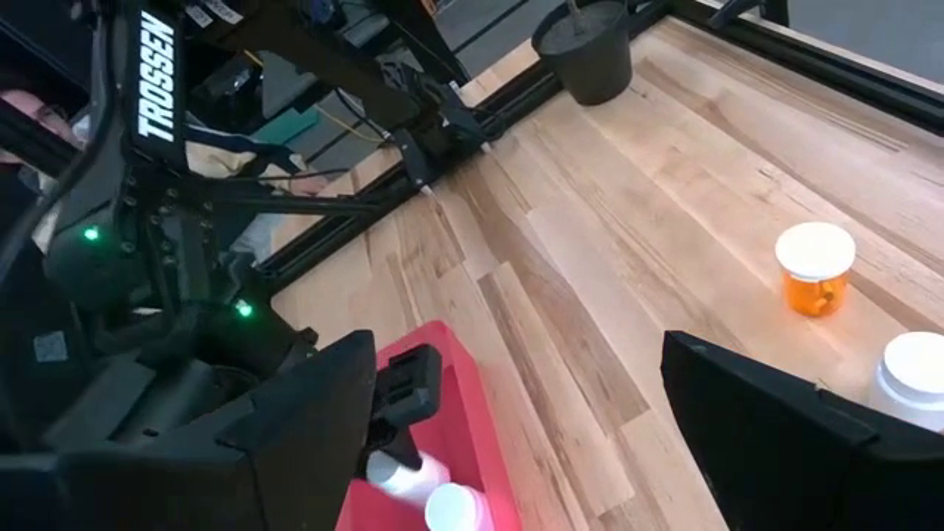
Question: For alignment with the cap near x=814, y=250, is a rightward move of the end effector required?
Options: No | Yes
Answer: Yes

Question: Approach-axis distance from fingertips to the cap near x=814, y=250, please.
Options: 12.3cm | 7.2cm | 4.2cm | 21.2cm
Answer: 21.2cm

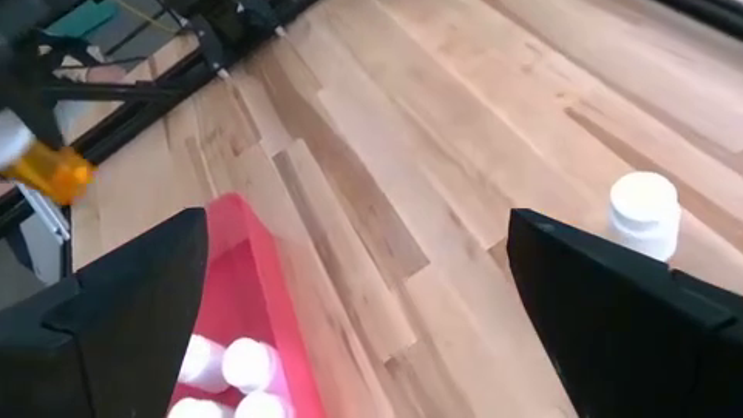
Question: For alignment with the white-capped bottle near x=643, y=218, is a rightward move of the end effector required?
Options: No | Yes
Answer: Yes

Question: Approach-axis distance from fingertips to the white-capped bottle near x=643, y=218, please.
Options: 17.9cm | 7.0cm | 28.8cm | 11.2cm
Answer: 17.9cm

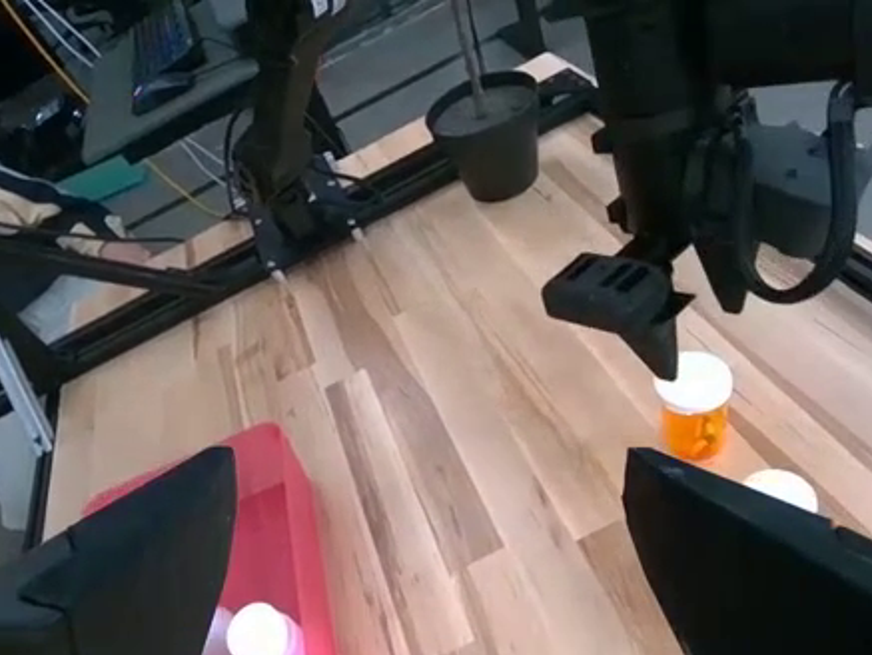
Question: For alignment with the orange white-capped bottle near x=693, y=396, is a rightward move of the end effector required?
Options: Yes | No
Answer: Yes

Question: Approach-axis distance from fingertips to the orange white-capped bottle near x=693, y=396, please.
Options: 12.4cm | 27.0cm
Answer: 27.0cm

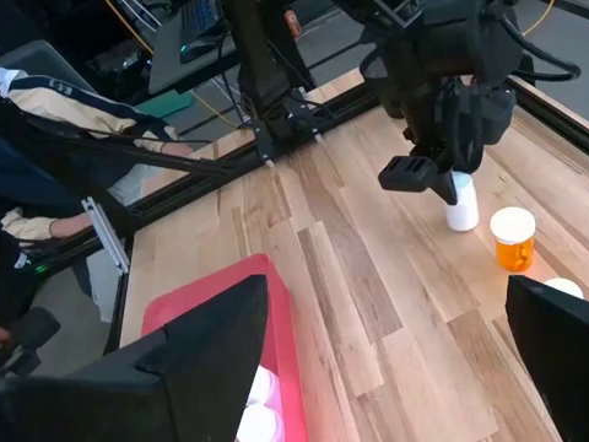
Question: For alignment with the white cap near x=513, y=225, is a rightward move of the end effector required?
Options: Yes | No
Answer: Yes

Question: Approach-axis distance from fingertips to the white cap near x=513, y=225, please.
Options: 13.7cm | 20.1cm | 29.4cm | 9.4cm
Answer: 29.4cm

